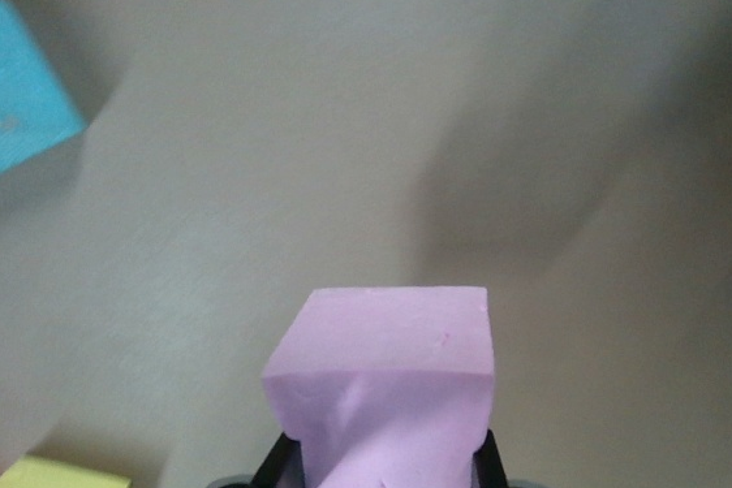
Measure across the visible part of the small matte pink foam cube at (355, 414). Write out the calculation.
Real size ≈ 5.9 cm
Opposite edges: (275, 414), (489, 414)
Apparent size = 489 − 275 = 214 px
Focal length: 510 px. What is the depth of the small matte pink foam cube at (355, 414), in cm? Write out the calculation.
Depth = focal length × real size / apparent size = 510 × 5.9 / 214 = 14.1 cm
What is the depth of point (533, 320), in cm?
29.0
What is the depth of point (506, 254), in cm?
27.7
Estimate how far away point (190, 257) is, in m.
0.269
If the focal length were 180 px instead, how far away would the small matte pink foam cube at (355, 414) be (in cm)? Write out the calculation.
Depth = focal length × real size / apparent size = 180 × 5.9 / 214 = 5.0 cm
